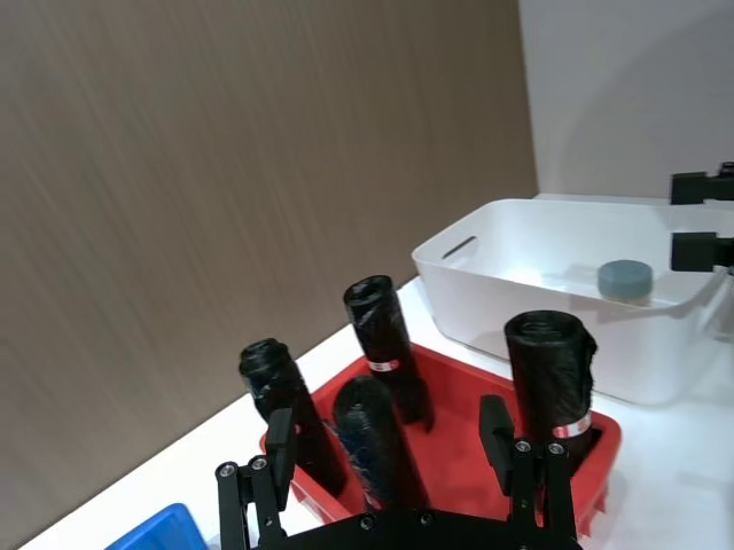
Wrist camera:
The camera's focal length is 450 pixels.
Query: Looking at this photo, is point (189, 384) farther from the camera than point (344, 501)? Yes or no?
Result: yes
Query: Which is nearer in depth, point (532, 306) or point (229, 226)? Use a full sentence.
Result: Comparing point (532, 306) and point (229, 226), the smaller distance from the camera belongs to point (532, 306).
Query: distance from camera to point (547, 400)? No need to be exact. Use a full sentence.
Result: From the viewpoint of this photo, point (547, 400) is 28cm away.
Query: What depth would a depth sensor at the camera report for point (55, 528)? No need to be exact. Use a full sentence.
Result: The z-distance from the camera to point (55, 528) is 47cm.
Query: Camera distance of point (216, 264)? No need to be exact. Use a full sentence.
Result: Relative to the camera, point (216, 264) sits at a depth of 54cm.
